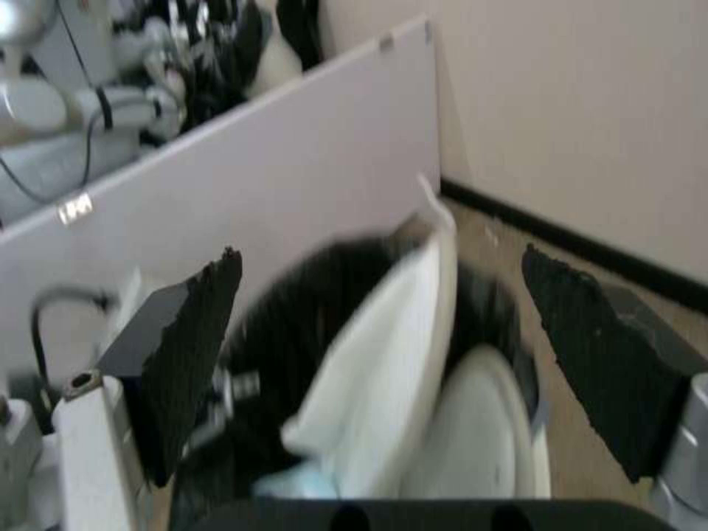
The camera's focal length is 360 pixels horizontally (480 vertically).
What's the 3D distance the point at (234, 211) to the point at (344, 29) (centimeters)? 69.6
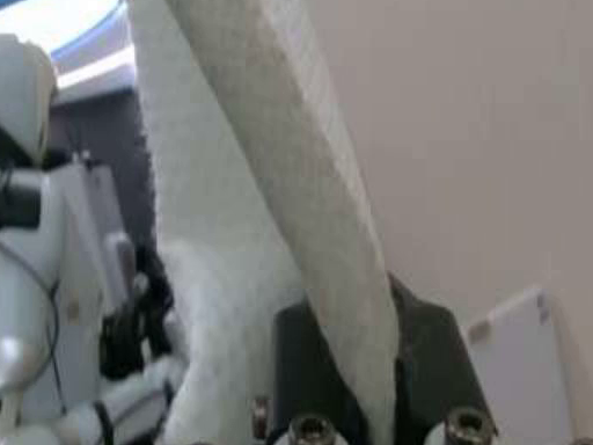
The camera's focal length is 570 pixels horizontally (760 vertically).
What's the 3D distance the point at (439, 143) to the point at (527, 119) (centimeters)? 19.5
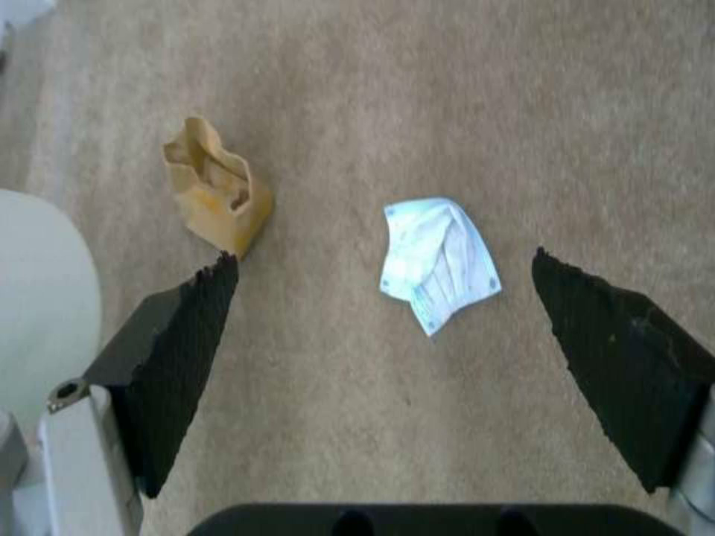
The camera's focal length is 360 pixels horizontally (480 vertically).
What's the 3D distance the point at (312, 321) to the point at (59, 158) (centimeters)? 61.0
